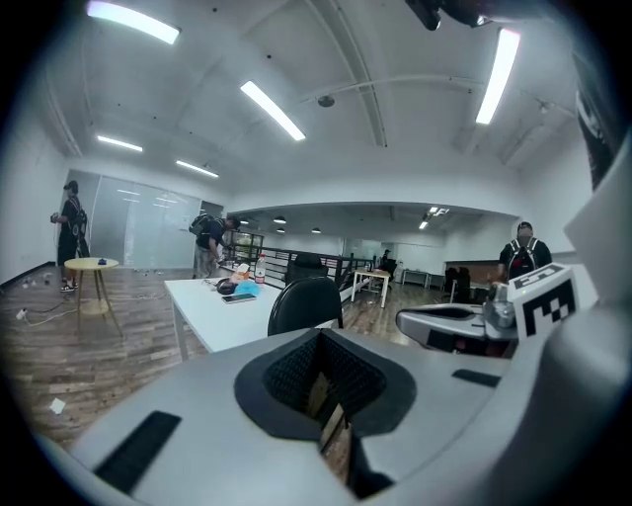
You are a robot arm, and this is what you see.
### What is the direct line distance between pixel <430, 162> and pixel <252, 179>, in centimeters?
502.3 centimeters

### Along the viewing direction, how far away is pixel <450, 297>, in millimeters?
3776 millimeters

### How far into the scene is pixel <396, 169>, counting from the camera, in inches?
99.8 inches

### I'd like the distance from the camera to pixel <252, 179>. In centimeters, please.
449.1 centimeters

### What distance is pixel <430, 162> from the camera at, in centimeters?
221.1 centimeters

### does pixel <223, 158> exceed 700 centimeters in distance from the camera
no

